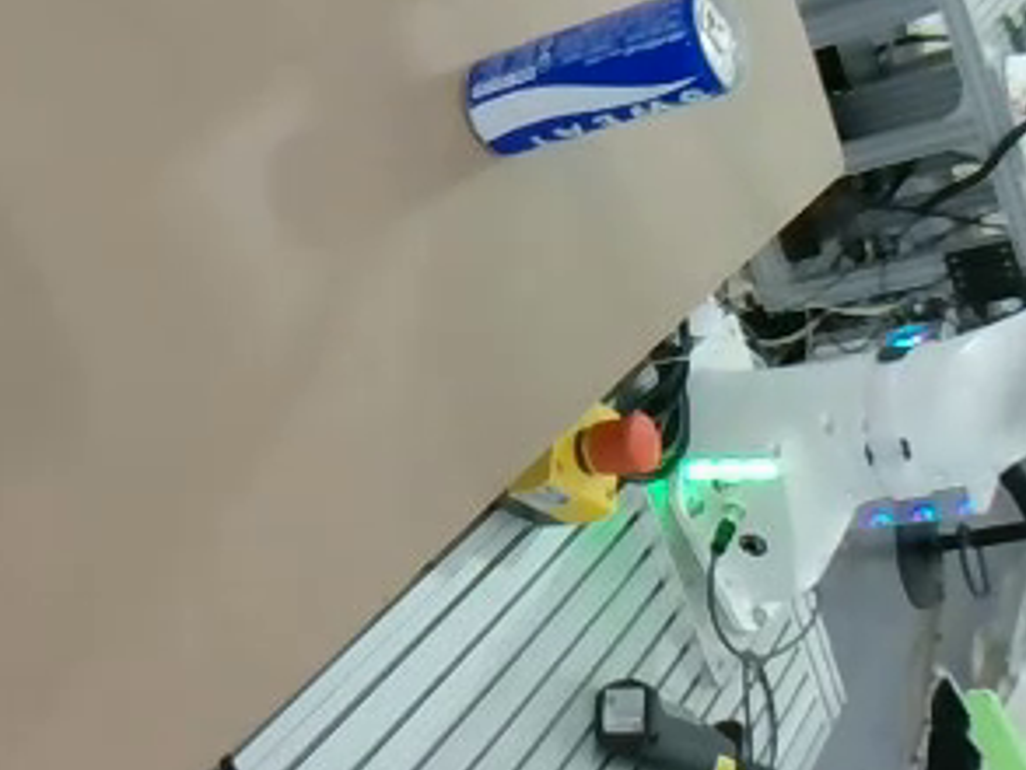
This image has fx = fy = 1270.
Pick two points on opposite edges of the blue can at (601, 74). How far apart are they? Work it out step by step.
Real span ≈ 5.0 cm
Opposite edges: (585, 25), (618, 125)
Span in the image = √((618 - 585)² + (125 - 25)²) = 105 px
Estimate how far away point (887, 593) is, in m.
3.61
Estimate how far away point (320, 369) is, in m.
0.51
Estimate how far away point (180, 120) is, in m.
0.46
